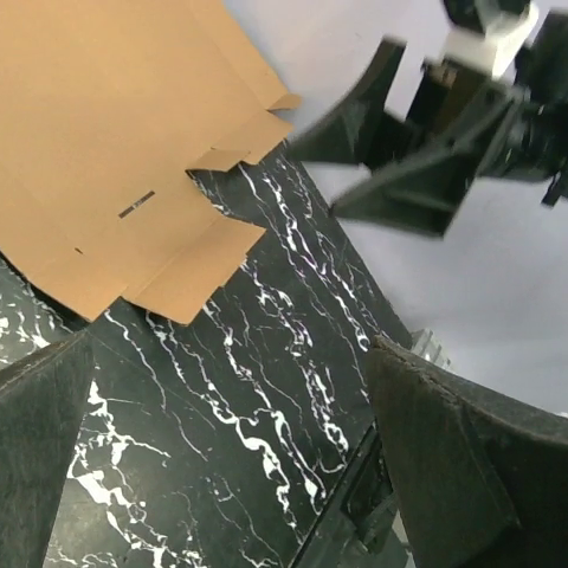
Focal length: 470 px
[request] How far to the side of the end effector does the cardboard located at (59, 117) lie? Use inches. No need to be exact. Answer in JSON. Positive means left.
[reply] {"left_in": 7}
